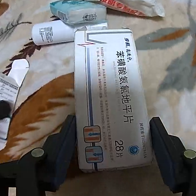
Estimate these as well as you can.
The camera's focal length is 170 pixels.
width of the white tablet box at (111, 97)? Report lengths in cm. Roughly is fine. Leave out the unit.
5
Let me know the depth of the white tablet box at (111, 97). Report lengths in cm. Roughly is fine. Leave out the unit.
12
